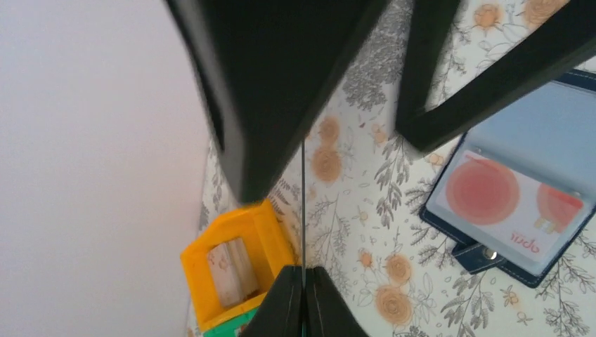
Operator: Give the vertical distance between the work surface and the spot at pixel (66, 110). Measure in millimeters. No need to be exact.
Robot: 209
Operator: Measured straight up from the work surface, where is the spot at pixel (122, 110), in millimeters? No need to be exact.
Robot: 144
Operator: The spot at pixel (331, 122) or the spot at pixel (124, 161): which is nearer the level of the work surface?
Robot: spot at pixel (331, 122)
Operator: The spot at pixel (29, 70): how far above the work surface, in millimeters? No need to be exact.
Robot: 245
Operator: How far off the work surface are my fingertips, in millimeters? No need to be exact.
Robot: 229
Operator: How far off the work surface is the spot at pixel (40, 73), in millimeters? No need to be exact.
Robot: 234
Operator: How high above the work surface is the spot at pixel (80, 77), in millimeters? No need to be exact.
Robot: 195
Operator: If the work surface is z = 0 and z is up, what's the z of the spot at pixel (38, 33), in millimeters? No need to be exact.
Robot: 236
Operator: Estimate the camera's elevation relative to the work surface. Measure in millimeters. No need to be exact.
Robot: 300
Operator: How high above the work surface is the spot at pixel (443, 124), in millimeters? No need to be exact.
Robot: 196
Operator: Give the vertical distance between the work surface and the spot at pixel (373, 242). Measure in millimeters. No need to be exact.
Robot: 0
